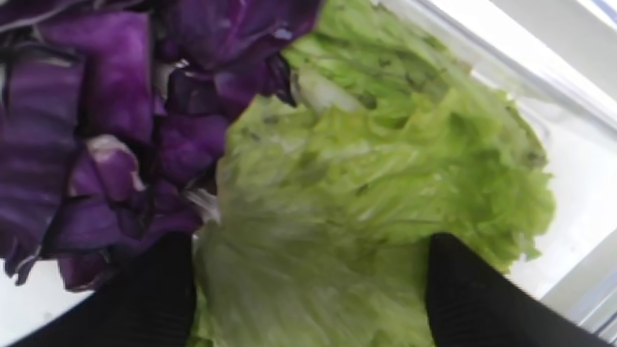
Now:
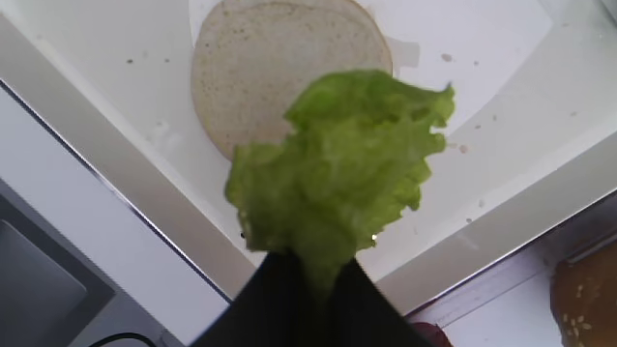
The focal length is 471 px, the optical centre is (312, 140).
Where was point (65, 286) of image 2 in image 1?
out of view
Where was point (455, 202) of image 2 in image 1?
out of view
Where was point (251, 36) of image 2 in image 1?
out of view
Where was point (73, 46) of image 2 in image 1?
out of view
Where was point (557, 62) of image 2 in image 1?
out of view
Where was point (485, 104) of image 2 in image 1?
out of view
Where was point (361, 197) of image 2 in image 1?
moved
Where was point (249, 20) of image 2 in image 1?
out of view
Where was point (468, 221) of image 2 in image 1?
out of view
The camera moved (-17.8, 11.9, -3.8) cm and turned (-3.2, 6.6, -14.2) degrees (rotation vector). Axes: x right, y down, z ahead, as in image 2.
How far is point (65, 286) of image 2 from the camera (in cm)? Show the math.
In image 1: out of view, so can't triangulate
Depth ≈ 46.6 cm
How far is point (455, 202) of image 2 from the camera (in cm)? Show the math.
In image 1: out of view, so can't triangulate
Depth ≈ 24.1 cm
